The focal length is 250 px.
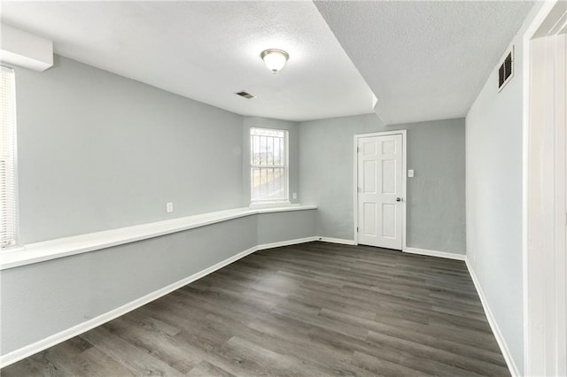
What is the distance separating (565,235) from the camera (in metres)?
1.26

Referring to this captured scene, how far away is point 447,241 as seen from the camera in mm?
4078

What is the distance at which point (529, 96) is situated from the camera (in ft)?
4.35

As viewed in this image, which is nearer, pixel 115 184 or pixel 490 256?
pixel 490 256

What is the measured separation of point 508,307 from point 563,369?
0.50 metres

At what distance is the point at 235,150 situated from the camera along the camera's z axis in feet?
14.7

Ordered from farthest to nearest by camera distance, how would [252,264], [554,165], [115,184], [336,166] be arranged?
[336,166] > [252,264] > [115,184] > [554,165]

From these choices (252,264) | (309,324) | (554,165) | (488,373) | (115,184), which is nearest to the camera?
(554,165)

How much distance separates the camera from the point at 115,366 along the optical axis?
175 cm

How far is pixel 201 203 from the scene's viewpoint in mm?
3854

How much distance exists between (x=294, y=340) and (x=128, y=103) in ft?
9.89

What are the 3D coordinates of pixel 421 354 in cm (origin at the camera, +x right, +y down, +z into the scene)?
(102, 122, 185)

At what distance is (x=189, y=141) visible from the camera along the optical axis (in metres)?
3.63

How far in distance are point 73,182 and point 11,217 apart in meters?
0.51

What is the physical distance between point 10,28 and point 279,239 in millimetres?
4096

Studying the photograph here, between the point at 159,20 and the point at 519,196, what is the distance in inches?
104

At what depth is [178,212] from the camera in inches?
138

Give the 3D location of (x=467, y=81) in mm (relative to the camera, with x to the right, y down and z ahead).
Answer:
(1743, -1012, 2379)

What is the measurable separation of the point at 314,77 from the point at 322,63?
14.2 inches

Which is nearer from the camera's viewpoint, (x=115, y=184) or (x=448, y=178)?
(x=115, y=184)

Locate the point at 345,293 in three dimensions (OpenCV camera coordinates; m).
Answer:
(0.71, 1.19, 2.83)

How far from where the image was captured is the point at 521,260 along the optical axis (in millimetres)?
1486

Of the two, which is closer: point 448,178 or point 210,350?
point 210,350
